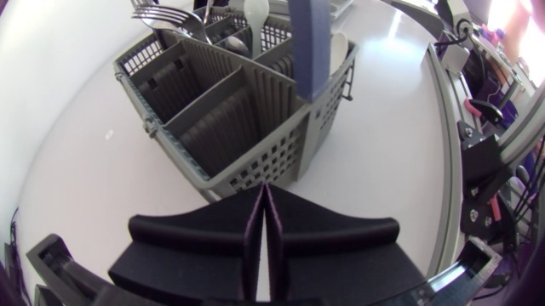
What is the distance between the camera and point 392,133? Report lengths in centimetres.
roughly 21.7 centimeters
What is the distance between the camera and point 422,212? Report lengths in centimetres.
roughly 15.5 centimeters
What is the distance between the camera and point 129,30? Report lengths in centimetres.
roughly 48.8 centimeters
